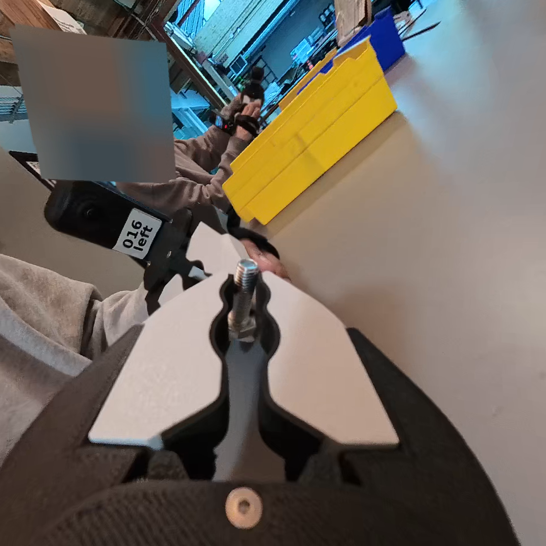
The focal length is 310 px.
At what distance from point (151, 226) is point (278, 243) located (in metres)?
0.223

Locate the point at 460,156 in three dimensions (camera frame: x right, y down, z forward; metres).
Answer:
(0.158, -0.098, 0.291)

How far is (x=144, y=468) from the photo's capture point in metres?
0.057

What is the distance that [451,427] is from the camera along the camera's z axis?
7.0 centimetres

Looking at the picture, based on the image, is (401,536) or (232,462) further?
(232,462)

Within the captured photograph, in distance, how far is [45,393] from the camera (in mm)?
283

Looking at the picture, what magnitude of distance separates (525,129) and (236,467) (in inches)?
12.66

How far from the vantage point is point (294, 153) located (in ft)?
1.653

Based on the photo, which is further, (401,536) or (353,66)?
(353,66)

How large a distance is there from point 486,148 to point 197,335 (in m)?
0.290

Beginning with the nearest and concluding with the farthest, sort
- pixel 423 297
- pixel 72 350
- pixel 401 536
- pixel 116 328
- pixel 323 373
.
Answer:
pixel 401 536
pixel 323 373
pixel 423 297
pixel 72 350
pixel 116 328

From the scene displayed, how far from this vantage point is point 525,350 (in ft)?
0.469

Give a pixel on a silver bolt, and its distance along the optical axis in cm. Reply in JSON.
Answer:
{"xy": [243, 301], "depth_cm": 13.5}

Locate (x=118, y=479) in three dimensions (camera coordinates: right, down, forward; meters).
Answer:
(-0.029, 0.038, 0.052)

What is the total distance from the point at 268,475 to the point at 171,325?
13.9 cm

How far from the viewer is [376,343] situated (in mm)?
199

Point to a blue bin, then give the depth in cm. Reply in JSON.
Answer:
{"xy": [387, 38], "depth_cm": 80.6}

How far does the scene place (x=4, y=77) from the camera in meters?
3.697

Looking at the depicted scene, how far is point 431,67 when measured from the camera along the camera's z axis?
0.538 m
